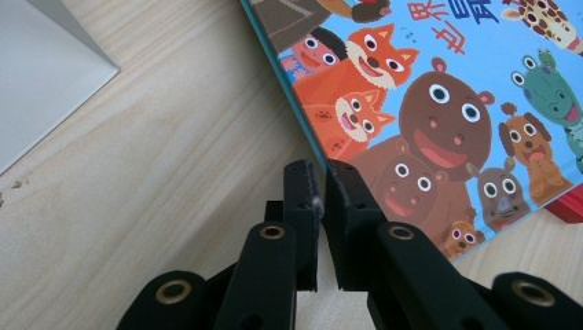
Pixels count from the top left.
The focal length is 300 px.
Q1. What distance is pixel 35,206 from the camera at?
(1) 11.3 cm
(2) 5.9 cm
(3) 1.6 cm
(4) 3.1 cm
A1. (1)

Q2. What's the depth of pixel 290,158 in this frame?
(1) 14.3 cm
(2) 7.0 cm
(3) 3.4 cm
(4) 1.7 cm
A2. (1)

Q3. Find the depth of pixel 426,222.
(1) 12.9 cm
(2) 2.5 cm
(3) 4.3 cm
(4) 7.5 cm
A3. (1)

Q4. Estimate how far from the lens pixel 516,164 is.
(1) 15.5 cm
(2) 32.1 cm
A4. (1)

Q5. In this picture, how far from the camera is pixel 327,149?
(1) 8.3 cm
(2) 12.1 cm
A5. (2)

